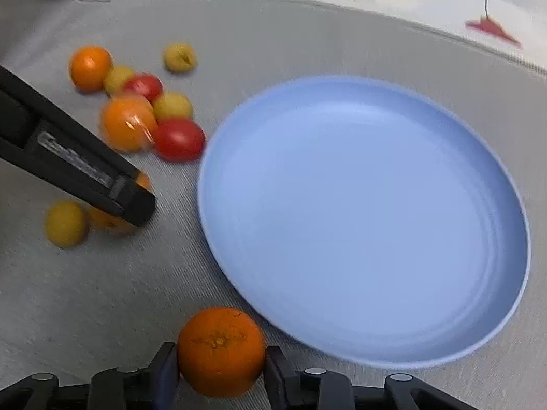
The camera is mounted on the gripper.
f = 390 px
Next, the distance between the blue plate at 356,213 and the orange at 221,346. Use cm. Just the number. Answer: 13.2
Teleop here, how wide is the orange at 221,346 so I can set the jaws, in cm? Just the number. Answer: 3.0
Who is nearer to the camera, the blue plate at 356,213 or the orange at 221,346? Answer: orange
